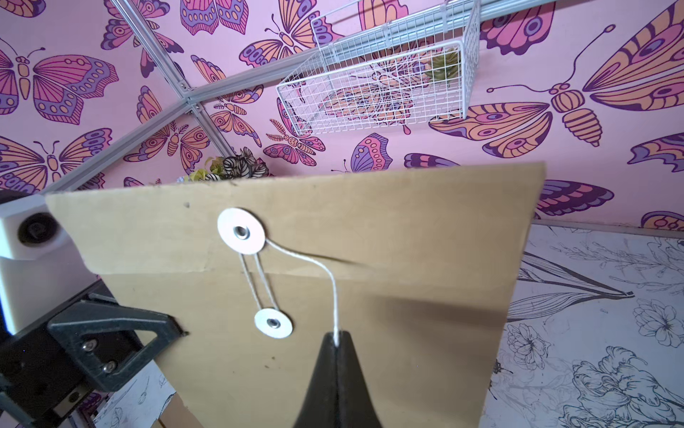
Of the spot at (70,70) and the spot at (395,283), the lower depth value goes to the spot at (395,283).
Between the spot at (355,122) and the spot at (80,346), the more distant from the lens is the spot at (355,122).
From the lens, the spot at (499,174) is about 7.7 cm away.
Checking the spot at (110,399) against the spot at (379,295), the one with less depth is the spot at (379,295).
